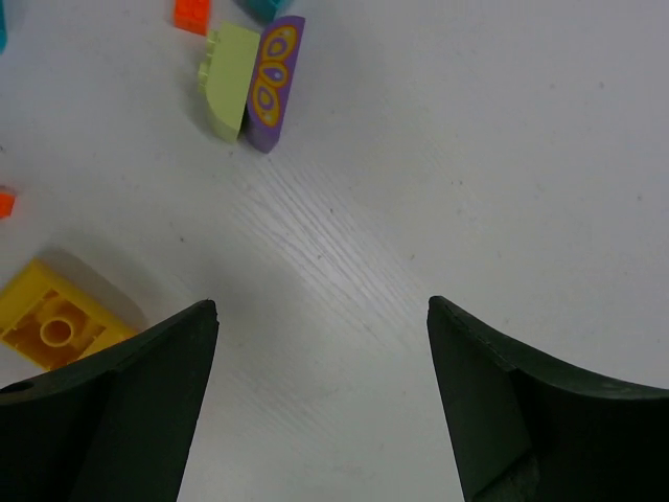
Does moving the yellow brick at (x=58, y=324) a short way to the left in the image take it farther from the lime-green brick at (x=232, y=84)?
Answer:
yes
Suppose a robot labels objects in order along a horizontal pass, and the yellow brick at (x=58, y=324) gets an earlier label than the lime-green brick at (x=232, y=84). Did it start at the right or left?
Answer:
left
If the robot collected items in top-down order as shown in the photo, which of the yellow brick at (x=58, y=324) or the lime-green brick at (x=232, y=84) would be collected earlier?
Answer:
the lime-green brick
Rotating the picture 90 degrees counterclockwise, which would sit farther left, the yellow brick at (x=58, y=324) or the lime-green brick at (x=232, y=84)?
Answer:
the lime-green brick
